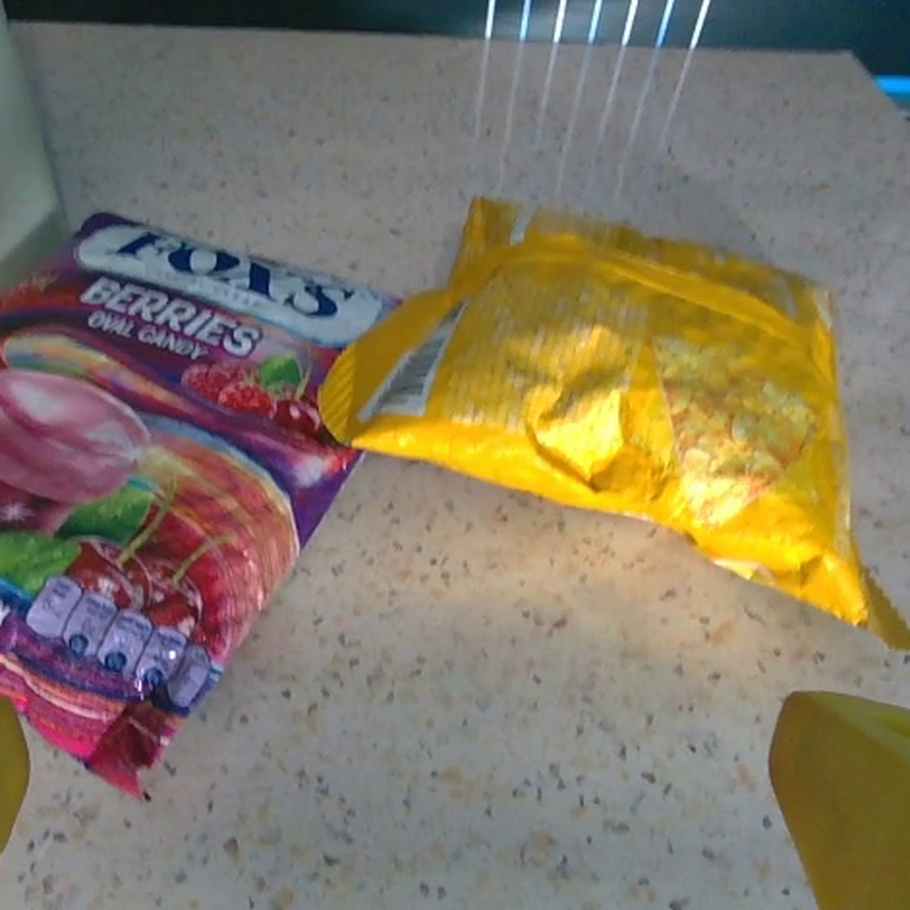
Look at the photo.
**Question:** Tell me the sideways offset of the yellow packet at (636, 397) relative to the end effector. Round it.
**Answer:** 2 inches to the right

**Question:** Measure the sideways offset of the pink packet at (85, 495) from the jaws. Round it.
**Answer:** 3 inches to the left

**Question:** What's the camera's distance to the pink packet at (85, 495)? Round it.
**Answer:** 6 inches

